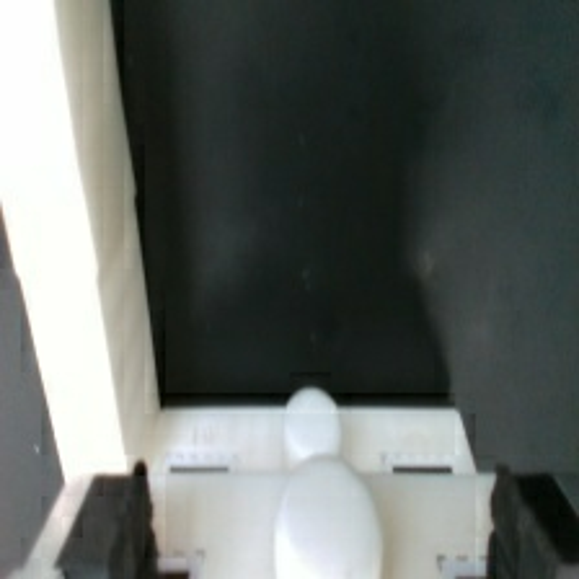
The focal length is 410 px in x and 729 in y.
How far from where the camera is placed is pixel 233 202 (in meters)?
0.13

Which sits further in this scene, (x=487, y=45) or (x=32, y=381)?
(x=32, y=381)

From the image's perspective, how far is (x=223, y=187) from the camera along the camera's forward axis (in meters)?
0.13

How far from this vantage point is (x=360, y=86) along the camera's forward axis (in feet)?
0.41

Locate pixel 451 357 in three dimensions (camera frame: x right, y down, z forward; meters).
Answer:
(0.059, 0.015, 0.153)

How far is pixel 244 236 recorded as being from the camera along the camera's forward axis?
138 mm

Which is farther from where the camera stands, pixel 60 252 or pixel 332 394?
pixel 332 394

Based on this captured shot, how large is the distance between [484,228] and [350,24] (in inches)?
2.37

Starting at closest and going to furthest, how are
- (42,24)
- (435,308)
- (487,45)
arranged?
(42,24) < (487,45) < (435,308)

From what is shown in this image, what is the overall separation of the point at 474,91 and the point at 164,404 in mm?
125

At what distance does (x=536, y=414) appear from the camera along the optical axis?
0.526 feet

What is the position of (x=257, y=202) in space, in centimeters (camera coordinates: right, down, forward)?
(-1.2, -1.5, 13.4)

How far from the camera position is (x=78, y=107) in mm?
103

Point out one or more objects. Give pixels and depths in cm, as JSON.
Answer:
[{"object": "white strip", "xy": [91, 233], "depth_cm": 10.9}, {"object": "black table", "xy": [337, 208], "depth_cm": 13.5}]

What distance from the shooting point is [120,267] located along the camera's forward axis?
0.409ft

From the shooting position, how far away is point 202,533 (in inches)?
3.73

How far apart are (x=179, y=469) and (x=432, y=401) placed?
0.10 metres
